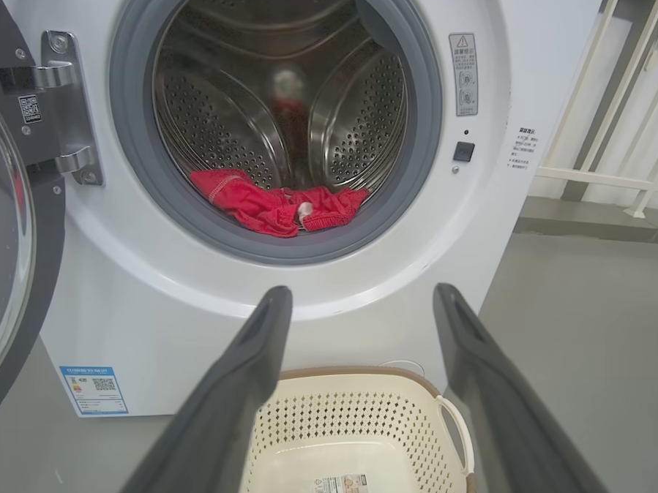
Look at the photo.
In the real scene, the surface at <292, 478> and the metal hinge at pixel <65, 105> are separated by 54 centimetres, point to point.
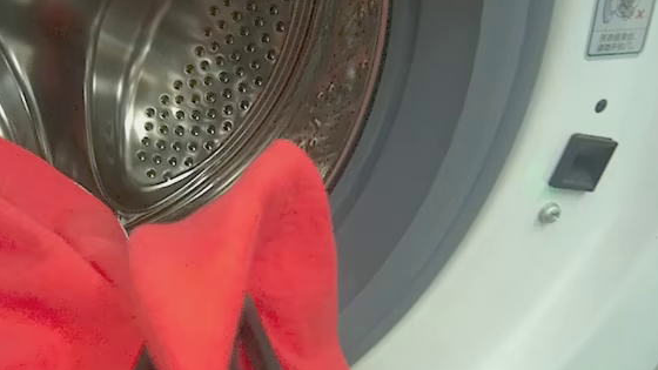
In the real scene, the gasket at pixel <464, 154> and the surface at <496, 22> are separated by 4 centimetres, point to point.
